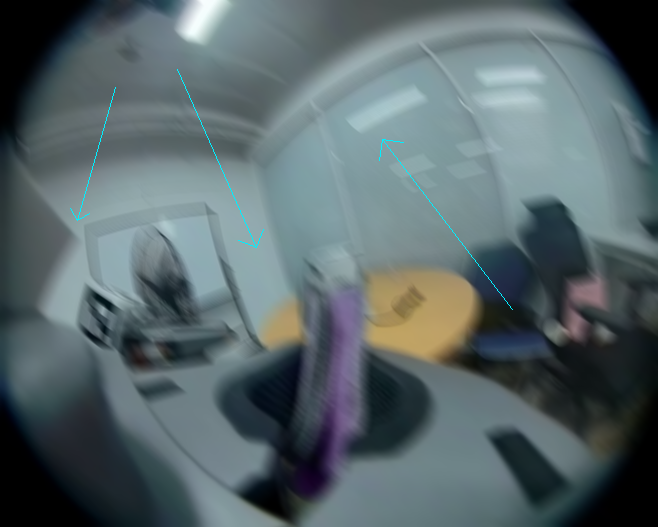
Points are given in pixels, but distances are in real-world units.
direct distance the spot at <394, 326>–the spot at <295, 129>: 76.8 in
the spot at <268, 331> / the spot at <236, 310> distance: 48.8 in
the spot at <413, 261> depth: 41.8 in
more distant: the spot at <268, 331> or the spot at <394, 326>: The spot at <268, 331>
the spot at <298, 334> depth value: 21.9 in
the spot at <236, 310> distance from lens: 61.1 in
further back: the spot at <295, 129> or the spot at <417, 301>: The spot at <295, 129>
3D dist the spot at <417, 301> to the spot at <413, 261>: 23.4 in
